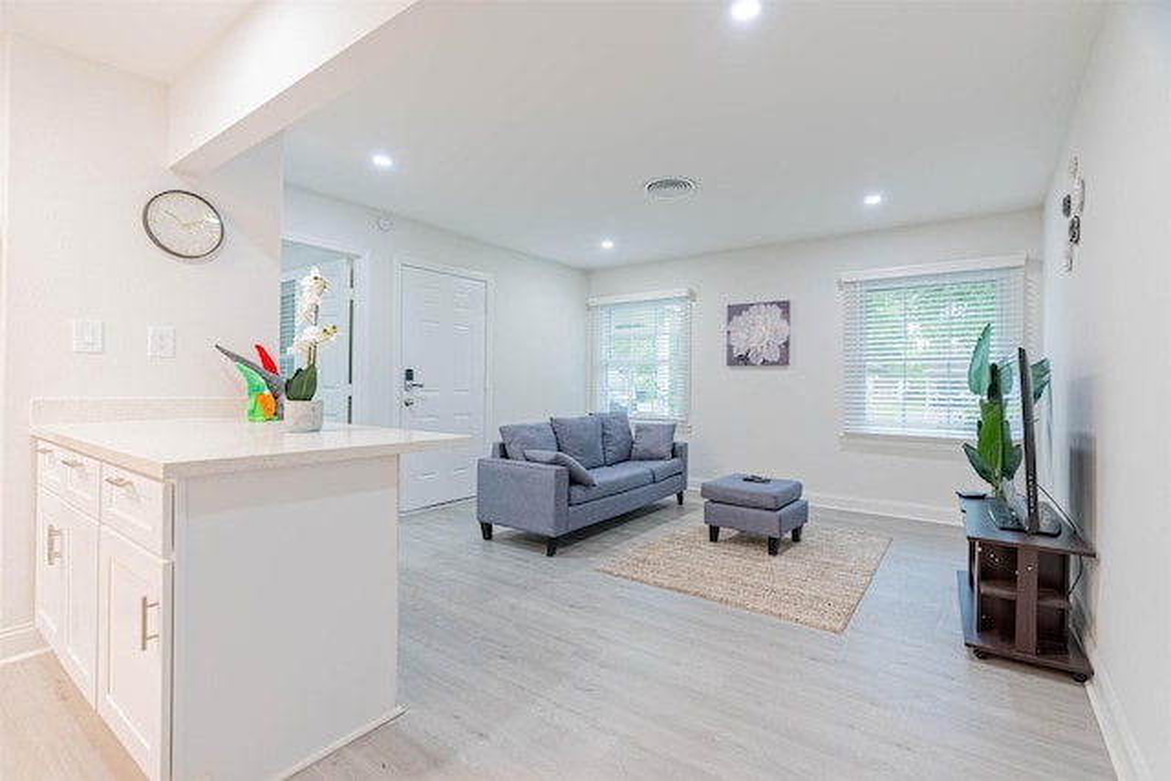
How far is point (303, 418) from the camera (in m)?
1.947
